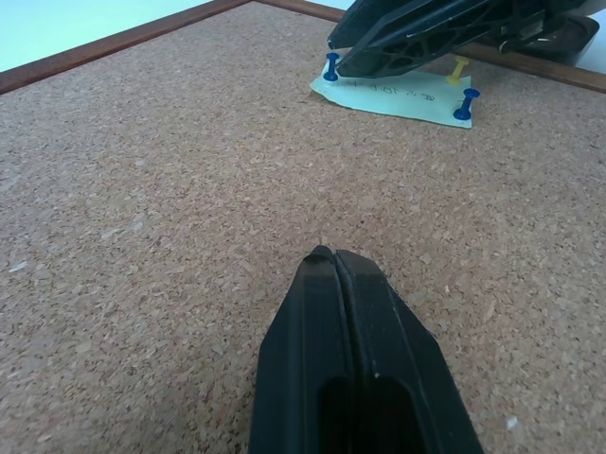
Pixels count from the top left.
Q: Could you check which is nearer to the camera, the spot at [275, 208] or the spot at [231, 323]? Return JSON.
A: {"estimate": "spot at [231, 323]"}
Q: Find the depth of the spot at [473, 242]. In centimeters, please. Return JSON.
A: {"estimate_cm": 11.9}
Q: distance camera the spot at [17, 348]
In centimeters, please. Return JSON.
A: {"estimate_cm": 9.1}
Q: How much is the distance from the spot at [388, 229] to the spot at [473, 242] in centimeters? Return JSON.
A: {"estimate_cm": 2.7}
Q: Please compute the straight-line distance between the spot at [189, 243] and the spot at [275, 208]. In centimeters, please. Return JSON.
A: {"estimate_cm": 3.0}
Q: Kindly provide the distance between the spot at [171, 288] and the spot at [17, 348]. In centimeters, please. Return JSON.
A: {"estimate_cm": 3.9}
Q: How far away from the viewer does the spot at [388, 229] sit in centimeters? Return JSON.
A: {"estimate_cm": 12.2}
